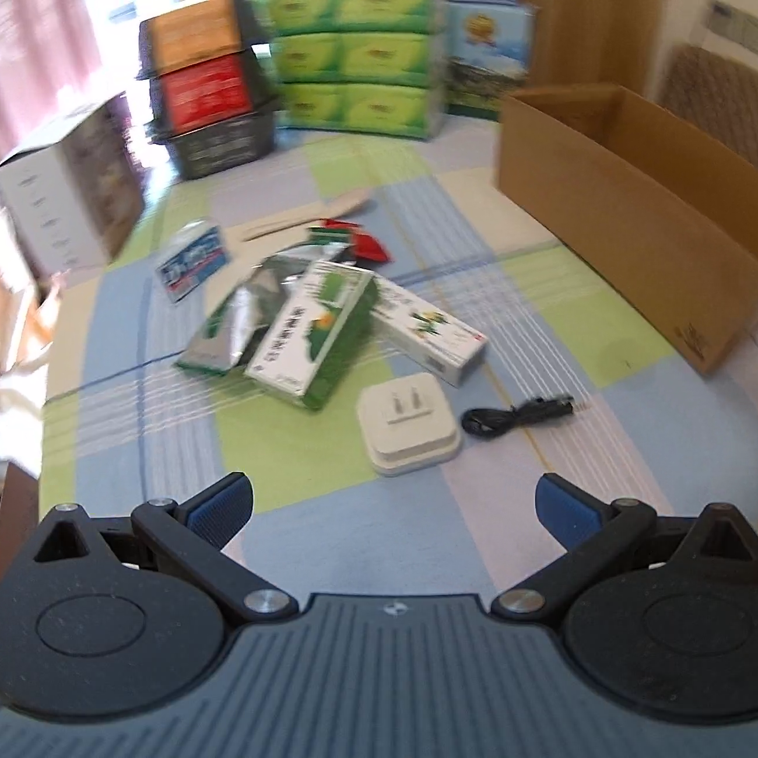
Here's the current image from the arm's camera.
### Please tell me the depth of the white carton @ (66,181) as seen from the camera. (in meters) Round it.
The depth is 0.34 meters.

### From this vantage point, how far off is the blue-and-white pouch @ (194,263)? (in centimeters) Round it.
Roughly 39 centimeters.

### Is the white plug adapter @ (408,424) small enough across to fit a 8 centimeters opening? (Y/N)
Y.

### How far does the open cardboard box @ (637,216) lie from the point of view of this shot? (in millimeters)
319 millimeters.

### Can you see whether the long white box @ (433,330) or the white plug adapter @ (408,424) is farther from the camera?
Probably the long white box.

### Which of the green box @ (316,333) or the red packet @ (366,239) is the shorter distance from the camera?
The green box, by the look of it.

